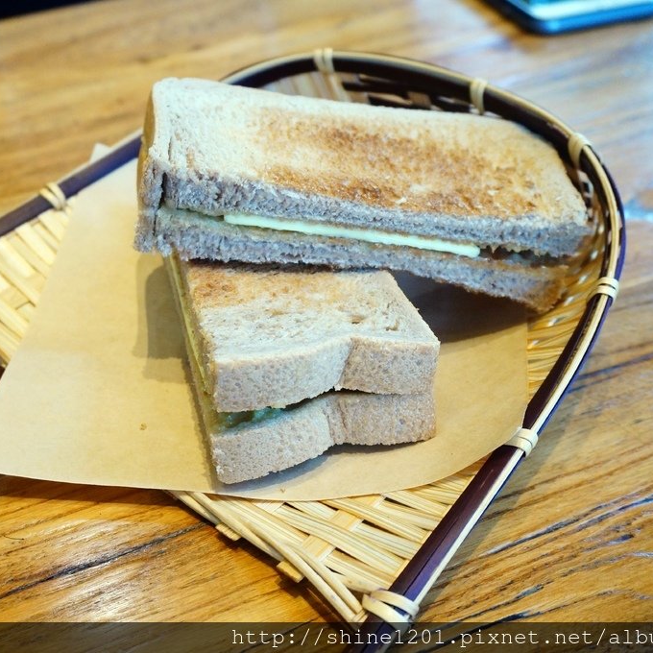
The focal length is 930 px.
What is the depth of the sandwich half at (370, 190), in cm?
27.2
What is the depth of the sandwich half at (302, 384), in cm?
24.6
